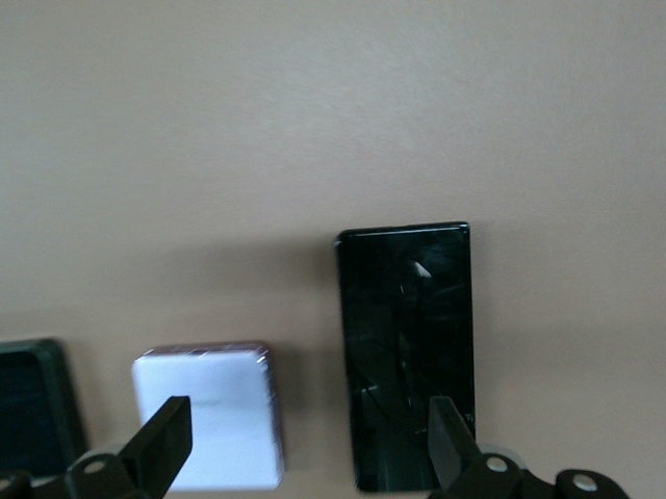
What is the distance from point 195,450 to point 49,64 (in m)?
0.22

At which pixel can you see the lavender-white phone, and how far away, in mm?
(208, 416), 224 mm

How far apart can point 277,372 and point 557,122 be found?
0.664 ft

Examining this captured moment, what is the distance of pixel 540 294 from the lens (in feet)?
0.72

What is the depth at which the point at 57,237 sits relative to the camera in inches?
8.73

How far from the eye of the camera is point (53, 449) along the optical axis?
23.1cm

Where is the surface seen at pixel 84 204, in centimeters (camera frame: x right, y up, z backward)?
(-13.7, 2.7, -21.8)

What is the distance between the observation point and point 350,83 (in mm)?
203

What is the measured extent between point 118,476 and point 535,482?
106mm

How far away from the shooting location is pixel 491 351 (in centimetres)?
22.7

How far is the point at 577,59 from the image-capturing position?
0.649 feet

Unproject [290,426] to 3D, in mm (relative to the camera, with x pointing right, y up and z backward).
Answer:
(-27, -103, -240)

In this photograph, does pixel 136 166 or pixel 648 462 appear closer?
pixel 136 166

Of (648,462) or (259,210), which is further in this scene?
(648,462)

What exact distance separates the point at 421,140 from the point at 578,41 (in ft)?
0.29

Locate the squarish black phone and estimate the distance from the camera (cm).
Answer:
[32, 405], 22.6 cm

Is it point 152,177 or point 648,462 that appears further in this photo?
point 648,462

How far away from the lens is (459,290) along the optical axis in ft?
0.68

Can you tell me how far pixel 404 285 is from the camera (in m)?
0.21
